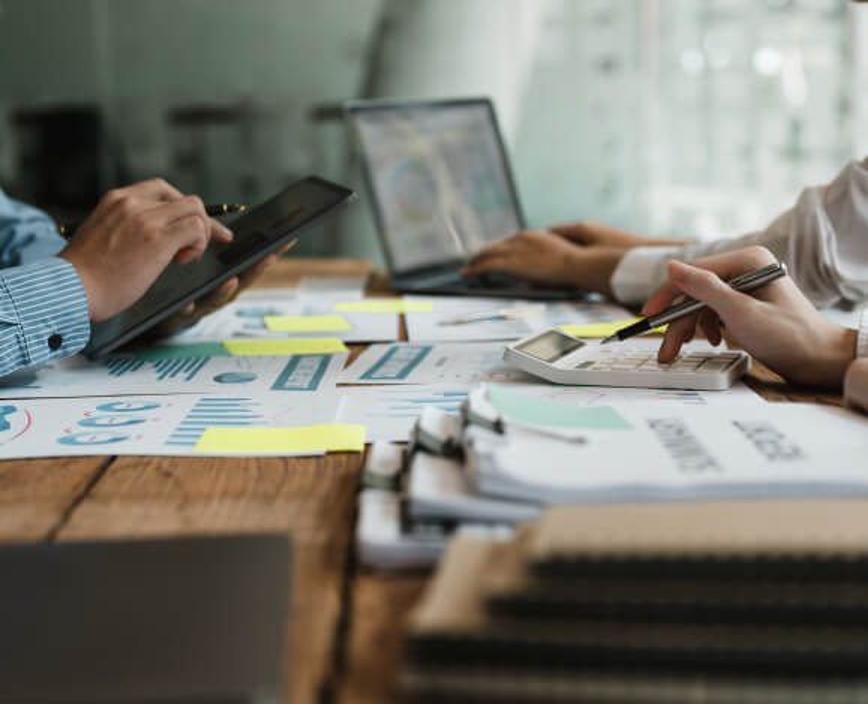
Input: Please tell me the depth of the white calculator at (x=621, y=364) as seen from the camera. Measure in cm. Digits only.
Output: 92.6
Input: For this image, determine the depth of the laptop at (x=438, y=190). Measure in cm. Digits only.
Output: 144.3
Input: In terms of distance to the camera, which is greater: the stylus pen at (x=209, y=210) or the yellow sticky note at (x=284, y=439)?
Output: stylus pen
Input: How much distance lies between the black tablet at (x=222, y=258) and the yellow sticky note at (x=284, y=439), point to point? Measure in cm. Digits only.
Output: 28.4
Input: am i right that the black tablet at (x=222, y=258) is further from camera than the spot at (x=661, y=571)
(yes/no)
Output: Yes
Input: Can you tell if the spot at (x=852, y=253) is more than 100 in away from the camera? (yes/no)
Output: No
